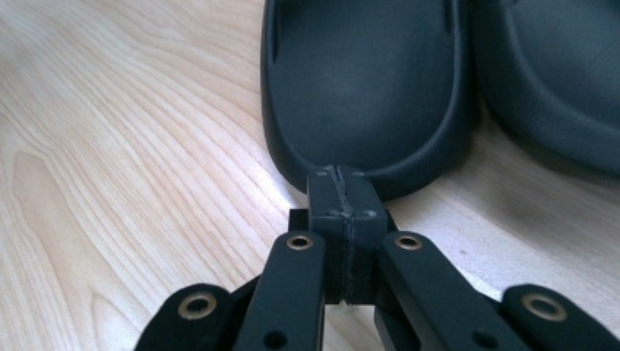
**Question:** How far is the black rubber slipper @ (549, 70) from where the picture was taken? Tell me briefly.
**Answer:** The camera is 0.096 meters from the black rubber slipper @ (549, 70).

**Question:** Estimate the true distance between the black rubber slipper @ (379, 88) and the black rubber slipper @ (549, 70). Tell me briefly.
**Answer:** Roughly 0.056 meters.

